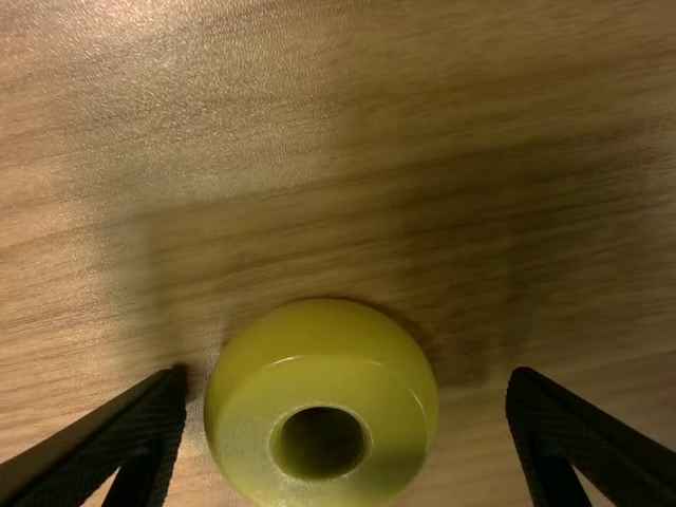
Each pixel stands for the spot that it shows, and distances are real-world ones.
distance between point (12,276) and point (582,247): 5 in
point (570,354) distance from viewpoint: 4 in
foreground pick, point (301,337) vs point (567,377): Point (301,337)
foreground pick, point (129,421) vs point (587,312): Point (129,421)
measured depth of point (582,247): 3 in
